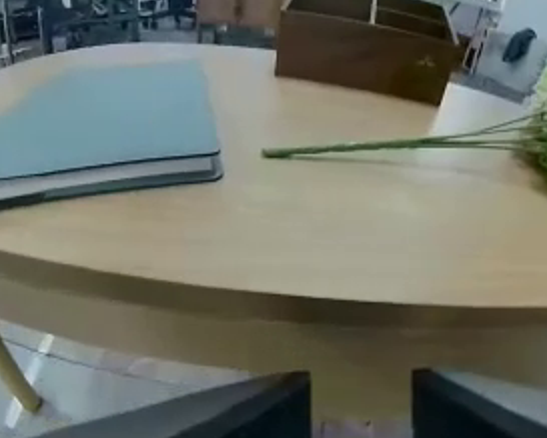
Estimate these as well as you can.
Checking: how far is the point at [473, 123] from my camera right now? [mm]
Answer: 263 mm
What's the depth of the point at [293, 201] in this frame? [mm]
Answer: 130 mm
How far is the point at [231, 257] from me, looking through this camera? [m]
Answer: 0.104 m
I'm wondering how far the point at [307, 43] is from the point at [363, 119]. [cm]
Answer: 12.5 cm
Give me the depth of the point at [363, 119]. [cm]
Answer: 22.7 cm
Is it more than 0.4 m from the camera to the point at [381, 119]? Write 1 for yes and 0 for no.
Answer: 0
